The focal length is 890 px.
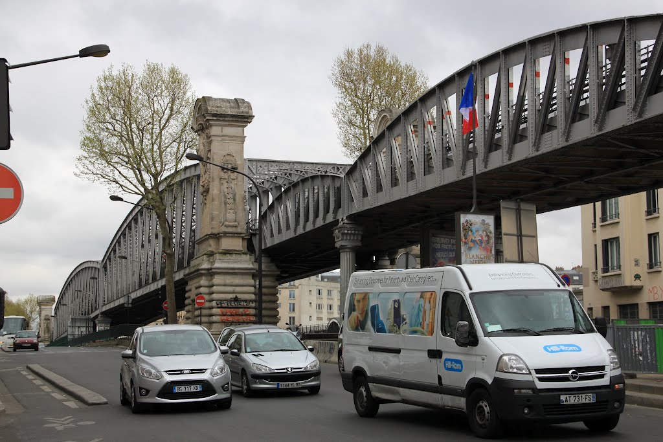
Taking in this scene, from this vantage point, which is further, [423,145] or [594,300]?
[594,300]

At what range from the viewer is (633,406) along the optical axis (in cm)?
1535

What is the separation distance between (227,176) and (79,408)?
33244 mm

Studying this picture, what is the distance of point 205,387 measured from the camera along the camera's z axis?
50.3 feet

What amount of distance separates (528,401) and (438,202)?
878 inches

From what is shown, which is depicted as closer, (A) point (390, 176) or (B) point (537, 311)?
(B) point (537, 311)

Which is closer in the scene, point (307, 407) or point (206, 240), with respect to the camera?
point (307, 407)

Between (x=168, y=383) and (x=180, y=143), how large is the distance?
3510 cm

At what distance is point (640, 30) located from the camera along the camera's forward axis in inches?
765

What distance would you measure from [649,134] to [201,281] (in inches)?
1293

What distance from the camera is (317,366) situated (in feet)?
62.0

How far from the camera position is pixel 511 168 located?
24812 millimetres

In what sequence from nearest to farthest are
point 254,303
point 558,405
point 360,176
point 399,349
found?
1. point 558,405
2. point 399,349
3. point 360,176
4. point 254,303

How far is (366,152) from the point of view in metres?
34.0

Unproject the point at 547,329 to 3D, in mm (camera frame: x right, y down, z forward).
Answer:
(2740, 1372, 11297)

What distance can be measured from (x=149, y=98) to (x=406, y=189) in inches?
868

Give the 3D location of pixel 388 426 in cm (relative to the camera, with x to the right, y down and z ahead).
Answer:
(83, 298, 1292)

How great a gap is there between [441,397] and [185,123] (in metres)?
38.9

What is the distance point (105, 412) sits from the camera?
51.8 feet

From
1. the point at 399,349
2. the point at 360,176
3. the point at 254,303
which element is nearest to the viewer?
the point at 399,349

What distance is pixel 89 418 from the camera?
14836 millimetres

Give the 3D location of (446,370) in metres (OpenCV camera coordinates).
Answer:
(1.54, 2.00, 11.90)

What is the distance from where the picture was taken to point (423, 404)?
12.6 metres
